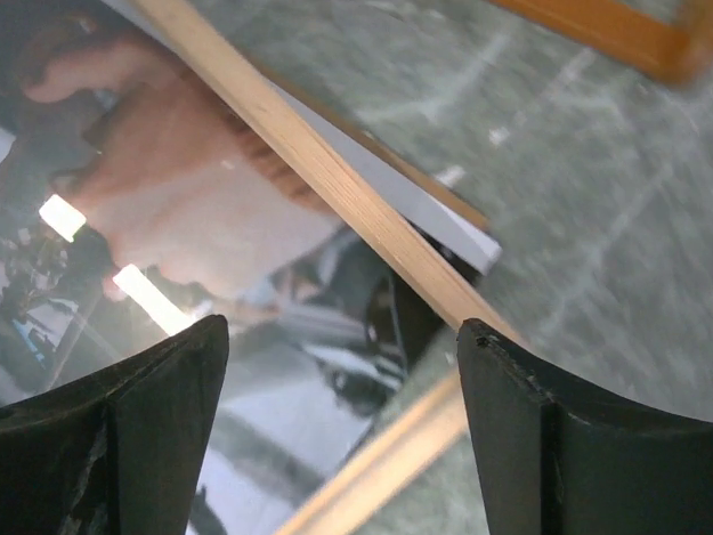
pixel 396,240 z distance from camera: 21.8 cm
pixel 655,338 depth estimate: 25.6 cm
pixel 683,211 depth beyond pixel 98,497: 17.2 cm
